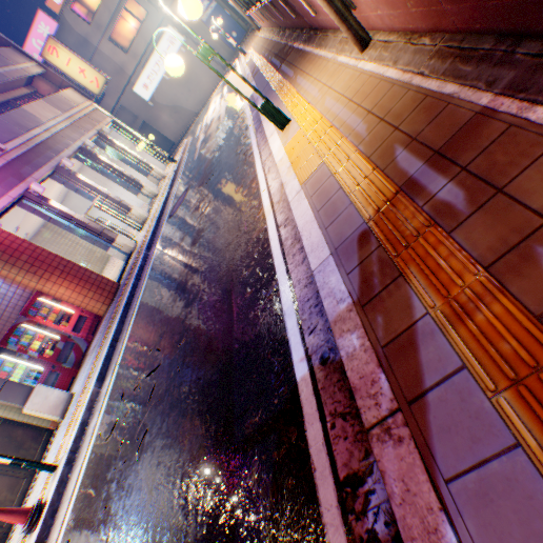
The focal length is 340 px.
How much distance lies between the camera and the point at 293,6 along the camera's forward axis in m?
7.27

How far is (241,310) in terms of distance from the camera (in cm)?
403

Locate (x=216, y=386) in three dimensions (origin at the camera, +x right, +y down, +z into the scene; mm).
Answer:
(-577, 1223, 3625)

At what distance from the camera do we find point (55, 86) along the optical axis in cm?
2075

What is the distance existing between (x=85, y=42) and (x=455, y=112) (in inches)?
1366

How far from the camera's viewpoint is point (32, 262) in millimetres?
10837

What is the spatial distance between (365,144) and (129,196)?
24.8m

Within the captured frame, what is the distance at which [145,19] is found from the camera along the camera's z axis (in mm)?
27514

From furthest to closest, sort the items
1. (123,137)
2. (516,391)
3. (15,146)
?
1. (123,137)
2. (15,146)
3. (516,391)

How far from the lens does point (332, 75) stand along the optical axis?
5.00m

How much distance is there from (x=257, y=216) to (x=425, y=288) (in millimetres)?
3681

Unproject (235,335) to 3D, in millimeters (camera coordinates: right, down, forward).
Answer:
(-402, 722, 3859)

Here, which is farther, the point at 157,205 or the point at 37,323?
the point at 157,205

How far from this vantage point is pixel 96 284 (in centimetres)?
1178

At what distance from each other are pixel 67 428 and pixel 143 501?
16.0 feet

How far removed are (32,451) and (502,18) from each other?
10.4m

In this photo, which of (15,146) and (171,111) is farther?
(171,111)

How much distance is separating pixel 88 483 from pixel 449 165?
6427mm

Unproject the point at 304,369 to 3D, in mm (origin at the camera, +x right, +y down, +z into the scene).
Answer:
(266, 767, 2630)

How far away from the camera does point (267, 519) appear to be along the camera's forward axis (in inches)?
87.3

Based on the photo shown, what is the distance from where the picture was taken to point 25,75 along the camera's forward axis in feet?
59.4

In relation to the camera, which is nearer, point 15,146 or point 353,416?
point 353,416

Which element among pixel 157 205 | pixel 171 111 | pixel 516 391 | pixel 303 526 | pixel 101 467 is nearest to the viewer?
pixel 516 391
